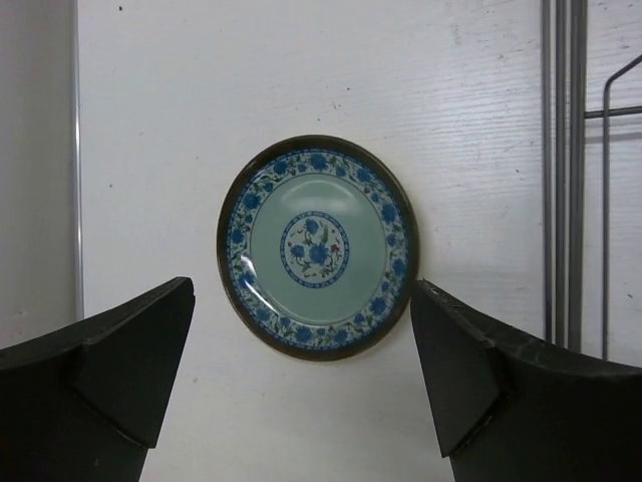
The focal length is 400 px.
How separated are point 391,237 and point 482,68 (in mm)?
115

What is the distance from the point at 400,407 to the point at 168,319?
192 mm

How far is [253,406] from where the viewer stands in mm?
316

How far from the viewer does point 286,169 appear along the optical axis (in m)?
0.291

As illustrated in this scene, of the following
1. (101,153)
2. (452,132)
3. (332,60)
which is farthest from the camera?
(101,153)

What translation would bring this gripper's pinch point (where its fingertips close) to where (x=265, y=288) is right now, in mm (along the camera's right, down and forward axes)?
(-31, 17, 151)

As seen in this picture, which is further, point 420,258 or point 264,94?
point 264,94

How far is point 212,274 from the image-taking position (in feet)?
1.090

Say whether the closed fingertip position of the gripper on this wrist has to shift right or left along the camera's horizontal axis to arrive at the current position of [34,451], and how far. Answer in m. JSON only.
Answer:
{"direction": "left", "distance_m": 0.044}

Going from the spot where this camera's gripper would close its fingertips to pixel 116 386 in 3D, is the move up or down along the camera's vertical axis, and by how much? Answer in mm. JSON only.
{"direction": "down", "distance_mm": 17}

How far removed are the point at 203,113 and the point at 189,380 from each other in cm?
23.2

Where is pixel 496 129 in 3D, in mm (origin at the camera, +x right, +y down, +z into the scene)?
(109, -69, 232)

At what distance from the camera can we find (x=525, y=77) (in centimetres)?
22.5

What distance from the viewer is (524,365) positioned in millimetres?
69

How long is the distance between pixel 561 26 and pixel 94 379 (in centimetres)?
27.3

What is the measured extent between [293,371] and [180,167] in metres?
0.199

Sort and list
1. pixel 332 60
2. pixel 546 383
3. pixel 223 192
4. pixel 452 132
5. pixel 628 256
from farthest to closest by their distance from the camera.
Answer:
pixel 223 192, pixel 332 60, pixel 452 132, pixel 628 256, pixel 546 383

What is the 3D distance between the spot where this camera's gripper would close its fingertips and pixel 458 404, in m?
0.070

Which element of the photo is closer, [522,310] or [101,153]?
[522,310]

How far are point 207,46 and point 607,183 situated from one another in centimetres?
30.6

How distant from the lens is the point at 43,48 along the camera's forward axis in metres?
0.449

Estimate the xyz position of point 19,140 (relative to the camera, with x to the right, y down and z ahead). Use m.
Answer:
(-0.327, -0.116, 0.433)

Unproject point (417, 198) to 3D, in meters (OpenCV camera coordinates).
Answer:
(0.067, -0.030, 0.254)

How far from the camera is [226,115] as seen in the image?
32.1 centimetres

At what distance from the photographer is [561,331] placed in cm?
22.0

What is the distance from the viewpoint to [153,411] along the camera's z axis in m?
0.116

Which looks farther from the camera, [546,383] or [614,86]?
[614,86]
